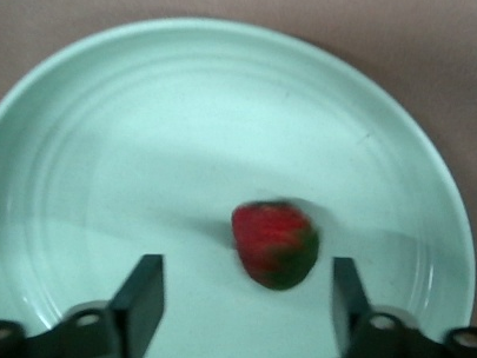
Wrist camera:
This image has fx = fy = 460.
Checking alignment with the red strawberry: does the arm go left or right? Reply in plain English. In this image, the red strawberry sits on the gripper's right.
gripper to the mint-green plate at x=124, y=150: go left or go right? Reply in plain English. With respect to the fingers, the mint-green plate is located on the left.
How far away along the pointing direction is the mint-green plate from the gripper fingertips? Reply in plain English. The remaining forward travel before the fingers are even with the mint-green plate is 23 mm.
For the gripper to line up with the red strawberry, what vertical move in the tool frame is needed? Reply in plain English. The vertical component of the red strawberry's offset from the gripper axis, in the wrist image, is 18 mm up.
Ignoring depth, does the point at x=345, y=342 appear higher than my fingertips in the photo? No.
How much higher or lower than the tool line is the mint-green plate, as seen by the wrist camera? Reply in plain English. Aligning the fingers with the mint-green plate, as seen in the wrist camera, takes a vertical move of 49 mm up.
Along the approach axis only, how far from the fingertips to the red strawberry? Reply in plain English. Measured along the approach axis, the fingertips are short of the red strawberry by 11 mm.
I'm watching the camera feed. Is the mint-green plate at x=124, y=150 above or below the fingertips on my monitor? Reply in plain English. In the image, the mint-green plate at x=124, y=150 is above the fingertips.
